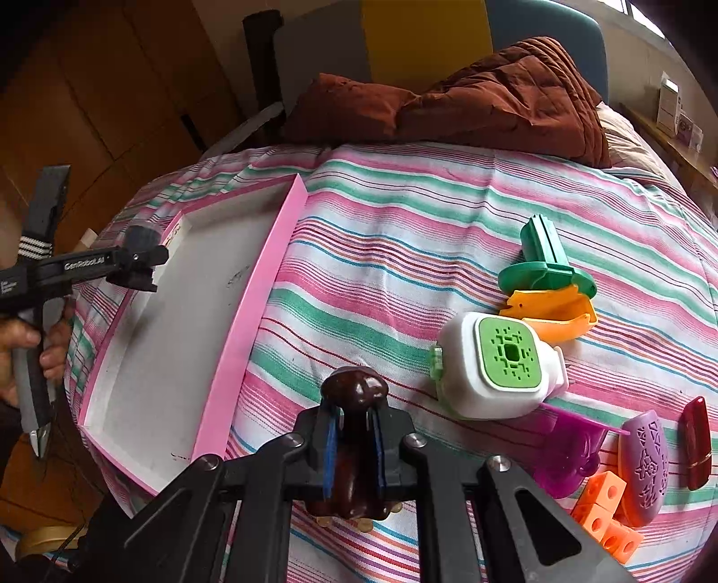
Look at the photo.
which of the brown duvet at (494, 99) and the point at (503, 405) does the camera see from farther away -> the brown duvet at (494, 99)
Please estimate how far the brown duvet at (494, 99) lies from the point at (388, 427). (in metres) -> roughly 0.374 metres
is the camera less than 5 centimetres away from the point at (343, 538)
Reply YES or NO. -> NO
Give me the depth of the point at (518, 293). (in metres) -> roughly 0.142 metres
